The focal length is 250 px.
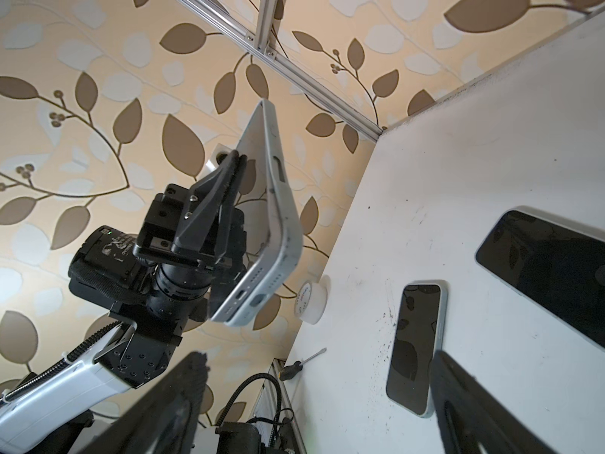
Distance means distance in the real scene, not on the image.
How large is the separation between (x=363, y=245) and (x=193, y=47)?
663mm

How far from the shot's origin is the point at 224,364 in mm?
738

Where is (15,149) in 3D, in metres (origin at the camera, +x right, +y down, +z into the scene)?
(-0.635, -0.161, 0.600)

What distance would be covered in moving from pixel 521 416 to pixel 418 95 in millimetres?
608

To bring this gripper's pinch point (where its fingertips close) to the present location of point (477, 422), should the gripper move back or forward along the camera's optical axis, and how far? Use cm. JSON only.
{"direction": "back", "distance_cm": 3.1}

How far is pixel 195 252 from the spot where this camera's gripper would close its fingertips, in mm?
155

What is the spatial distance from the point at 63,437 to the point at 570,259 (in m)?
0.634

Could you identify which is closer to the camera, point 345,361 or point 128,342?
point 128,342

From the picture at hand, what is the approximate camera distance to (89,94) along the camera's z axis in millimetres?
633

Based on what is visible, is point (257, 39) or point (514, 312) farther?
point (257, 39)

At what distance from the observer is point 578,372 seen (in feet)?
0.633

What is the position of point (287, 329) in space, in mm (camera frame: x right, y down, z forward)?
(-40, 291, 783)

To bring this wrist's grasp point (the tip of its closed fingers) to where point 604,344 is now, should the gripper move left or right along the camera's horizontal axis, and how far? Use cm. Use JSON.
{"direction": "right", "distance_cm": 22.4}

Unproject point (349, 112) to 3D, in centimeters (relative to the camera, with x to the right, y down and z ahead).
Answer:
(14.9, -33.5, 78.3)

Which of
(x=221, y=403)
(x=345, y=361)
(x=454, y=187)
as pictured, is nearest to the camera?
(x=454, y=187)

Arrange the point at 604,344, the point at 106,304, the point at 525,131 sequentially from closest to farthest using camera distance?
the point at 604,344 → the point at 106,304 → the point at 525,131

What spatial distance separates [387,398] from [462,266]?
198 mm

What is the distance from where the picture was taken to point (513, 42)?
15.74 inches

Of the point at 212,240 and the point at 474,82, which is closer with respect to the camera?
the point at 212,240

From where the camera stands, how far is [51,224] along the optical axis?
62.2 centimetres

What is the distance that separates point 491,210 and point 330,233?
0.516 metres

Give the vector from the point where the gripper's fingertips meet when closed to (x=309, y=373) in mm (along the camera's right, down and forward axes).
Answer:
(13, 251, 467)

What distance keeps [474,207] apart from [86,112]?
84.2 cm

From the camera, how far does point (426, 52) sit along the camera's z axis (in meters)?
0.492

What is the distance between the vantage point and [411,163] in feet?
1.777

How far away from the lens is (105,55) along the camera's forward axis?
63.9 cm

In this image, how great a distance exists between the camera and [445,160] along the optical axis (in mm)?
445
